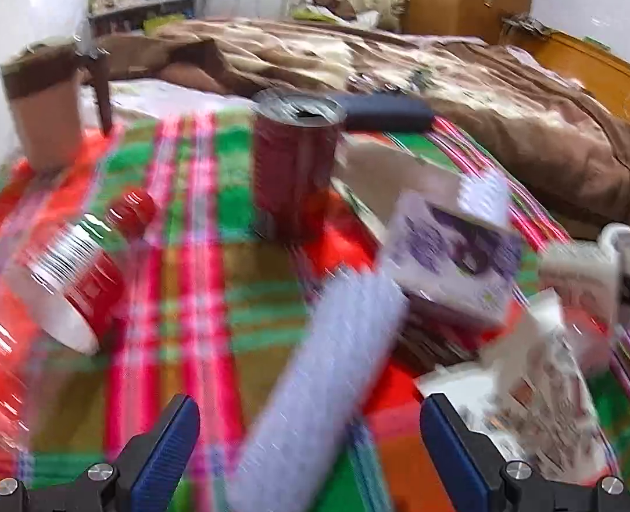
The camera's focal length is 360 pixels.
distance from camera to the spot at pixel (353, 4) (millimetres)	2108
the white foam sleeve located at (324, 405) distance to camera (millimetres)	121
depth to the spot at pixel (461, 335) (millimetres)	178
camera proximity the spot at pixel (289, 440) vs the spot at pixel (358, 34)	spot at pixel (289, 440)
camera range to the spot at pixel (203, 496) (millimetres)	112
